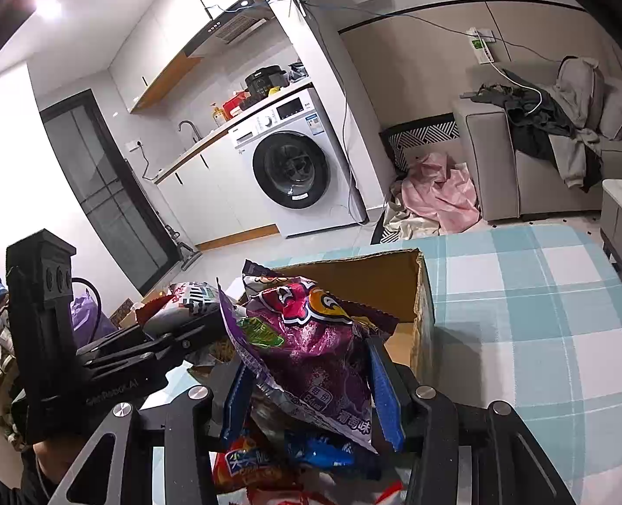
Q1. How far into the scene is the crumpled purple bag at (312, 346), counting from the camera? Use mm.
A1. 117

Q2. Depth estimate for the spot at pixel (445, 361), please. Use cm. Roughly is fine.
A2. 25

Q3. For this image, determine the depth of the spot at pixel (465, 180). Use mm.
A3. 1542

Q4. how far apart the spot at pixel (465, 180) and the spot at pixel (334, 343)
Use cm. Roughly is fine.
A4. 184

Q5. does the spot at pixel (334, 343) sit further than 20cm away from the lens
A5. no

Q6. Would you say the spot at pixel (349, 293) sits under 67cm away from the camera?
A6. yes

